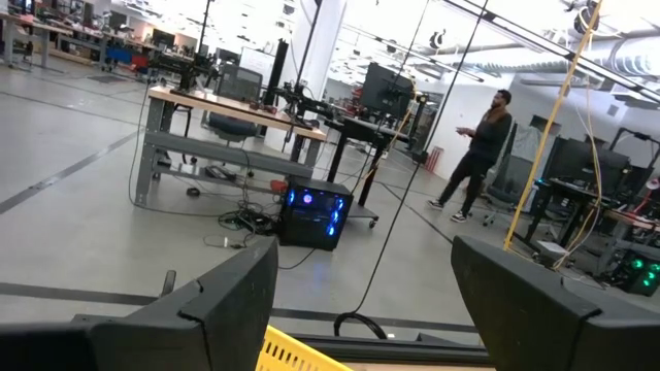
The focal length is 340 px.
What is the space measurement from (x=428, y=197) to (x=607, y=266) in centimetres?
229.1

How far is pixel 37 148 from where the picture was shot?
9.208ft

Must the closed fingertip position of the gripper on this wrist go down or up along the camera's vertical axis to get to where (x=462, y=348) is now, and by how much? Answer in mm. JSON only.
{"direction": "down", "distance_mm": 201}

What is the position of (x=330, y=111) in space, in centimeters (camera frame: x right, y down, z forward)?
(-1.9, -66.1, 285.4)

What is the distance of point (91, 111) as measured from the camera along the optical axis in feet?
13.068

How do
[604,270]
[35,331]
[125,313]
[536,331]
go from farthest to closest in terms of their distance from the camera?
1. [604,270]
2. [125,313]
3. [536,331]
4. [35,331]

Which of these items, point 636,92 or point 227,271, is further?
point 636,92

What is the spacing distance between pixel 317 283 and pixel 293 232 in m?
0.554

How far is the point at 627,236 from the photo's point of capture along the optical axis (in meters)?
3.810

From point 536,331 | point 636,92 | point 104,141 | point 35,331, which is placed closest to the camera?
point 35,331

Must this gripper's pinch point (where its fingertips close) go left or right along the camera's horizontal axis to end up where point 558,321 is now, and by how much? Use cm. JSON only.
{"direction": "right", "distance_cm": 3.3}

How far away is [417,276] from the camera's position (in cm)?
267.1

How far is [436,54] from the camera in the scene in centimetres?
496.6

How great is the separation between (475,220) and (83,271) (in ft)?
14.836

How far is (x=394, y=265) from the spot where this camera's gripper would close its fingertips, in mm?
2760

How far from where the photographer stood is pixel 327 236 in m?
2.708

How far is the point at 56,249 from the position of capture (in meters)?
1.737

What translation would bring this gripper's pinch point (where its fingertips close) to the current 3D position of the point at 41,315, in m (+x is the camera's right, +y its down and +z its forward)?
(-1.203, 0.500, 1.246)

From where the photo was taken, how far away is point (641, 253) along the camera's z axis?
3697 millimetres

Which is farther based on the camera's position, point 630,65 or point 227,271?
point 630,65

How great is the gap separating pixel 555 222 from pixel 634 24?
8.806 feet

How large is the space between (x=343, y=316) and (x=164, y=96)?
169.8 cm

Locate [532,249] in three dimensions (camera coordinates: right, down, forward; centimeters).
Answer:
(260.0, 78.9, 431.2)

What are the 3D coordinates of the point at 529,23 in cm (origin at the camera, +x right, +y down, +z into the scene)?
(272.1, -229.8, 456.9)

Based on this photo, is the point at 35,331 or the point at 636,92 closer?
the point at 35,331

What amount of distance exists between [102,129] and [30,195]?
188.3 centimetres

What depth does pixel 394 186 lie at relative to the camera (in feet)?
16.463
